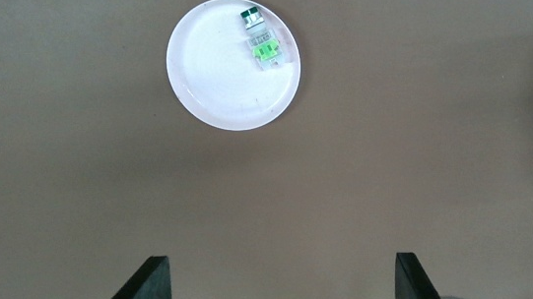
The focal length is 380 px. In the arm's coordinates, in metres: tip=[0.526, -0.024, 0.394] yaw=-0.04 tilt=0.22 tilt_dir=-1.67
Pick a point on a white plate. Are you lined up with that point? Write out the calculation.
White plate: pixel (202, 79)
Where the gripper would land: (305, 75)
Gap right in the image ≈ -0.148 m
Gap up in the image ≈ -0.003 m
Image right, in the arm's axes = (cos(yaw), sin(yaw)) = (cos(-0.04), sin(-0.04)) = (0.999, -0.040)
Image up, in the arm's axes = (-sin(yaw), cos(yaw)) = (0.040, 0.999)
Move = gap right × image right + gap up × image up = -0.148 × (0.999, -0.040) + (-0.003) × (0.040, 0.999) = (-0.148, 0.003) m
Goal = tip + move = (0.526, -0.024) + (-0.148, 0.003) = (0.378, -0.021) m
Distance to move = √((-0.148)² + 0.003²) = 0.148 m
Lined up (within 0.02 m)? 0.148 ≥ 0.02, so no
